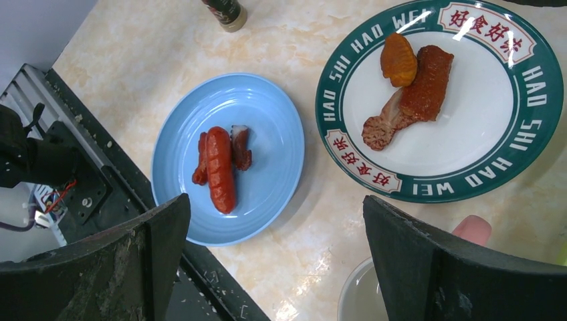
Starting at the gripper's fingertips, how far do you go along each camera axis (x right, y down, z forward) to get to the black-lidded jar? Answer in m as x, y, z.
(-0.065, -0.213, 0.220)

